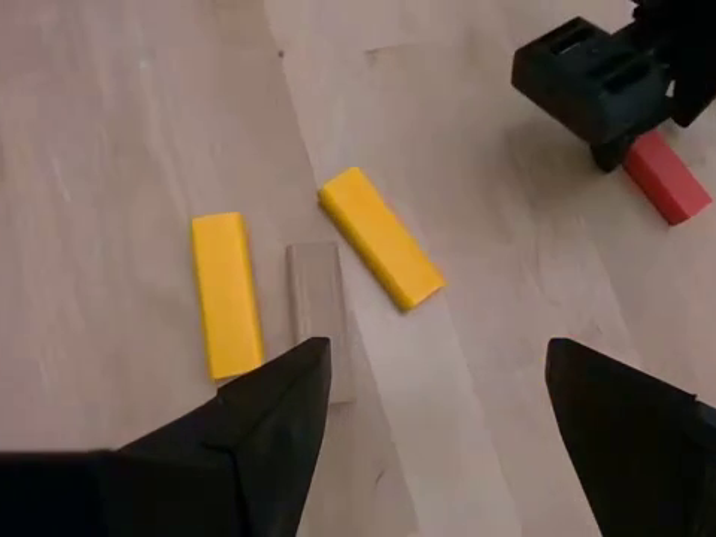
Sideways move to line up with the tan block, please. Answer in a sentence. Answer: To line the gripper up with the tan block, it needs to move 0.049 m to the left.
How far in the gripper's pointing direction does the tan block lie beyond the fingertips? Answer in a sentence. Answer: The approach depth from the fingertips to the tan block is about 0.113 m.
